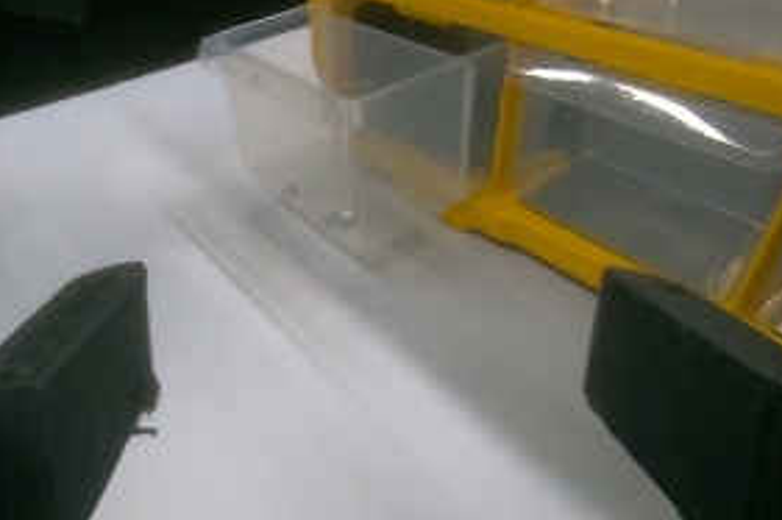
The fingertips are 12.9 cm off the table.
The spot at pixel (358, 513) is 0.0 cm above the table.
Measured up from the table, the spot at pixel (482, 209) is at 2.3 cm.
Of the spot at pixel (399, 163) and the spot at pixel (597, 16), the spot at pixel (399, 163) is lower.
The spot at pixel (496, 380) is 0.0 cm above the table.
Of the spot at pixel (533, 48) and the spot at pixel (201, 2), the spot at pixel (533, 48) is higher.
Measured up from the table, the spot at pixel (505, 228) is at 1.8 cm.
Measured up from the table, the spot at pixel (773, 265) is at 5.4 cm.
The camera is 20.5 cm above the table.
